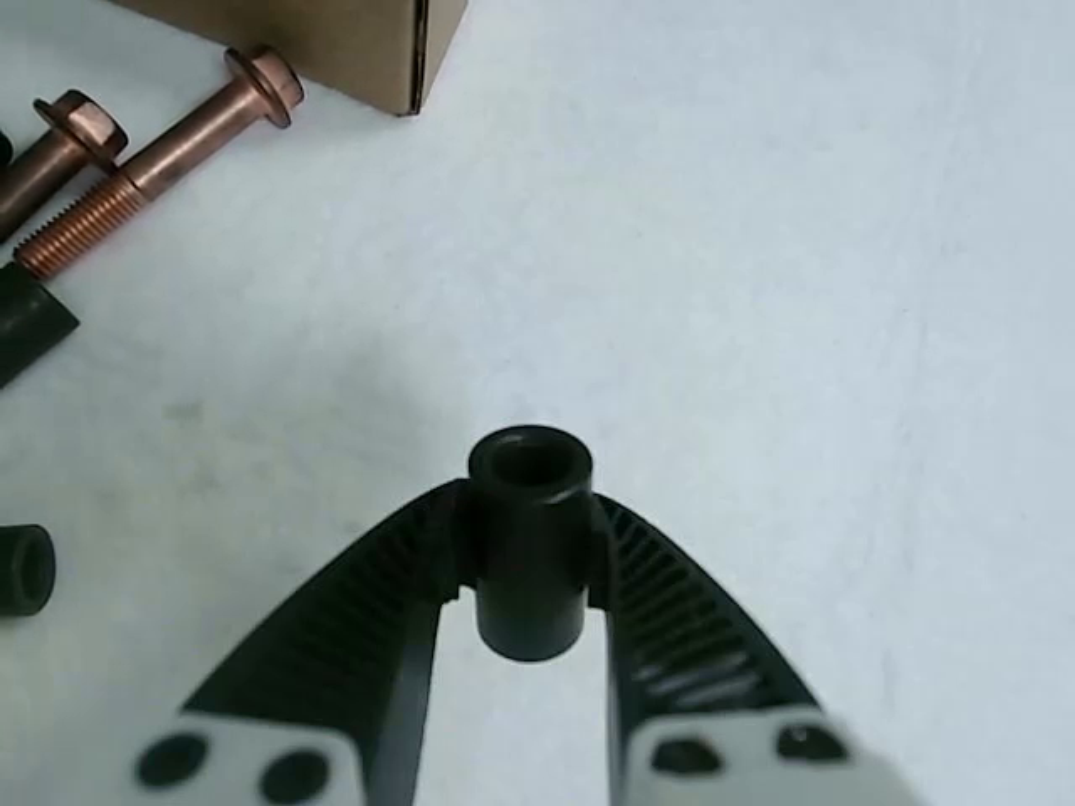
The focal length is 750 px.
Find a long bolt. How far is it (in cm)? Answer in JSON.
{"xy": [262, 91], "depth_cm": 18.3}
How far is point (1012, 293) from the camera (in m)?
0.234
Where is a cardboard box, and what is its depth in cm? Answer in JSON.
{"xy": [378, 51], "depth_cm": 18.4}
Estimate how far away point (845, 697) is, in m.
0.190
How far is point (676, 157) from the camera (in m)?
0.222
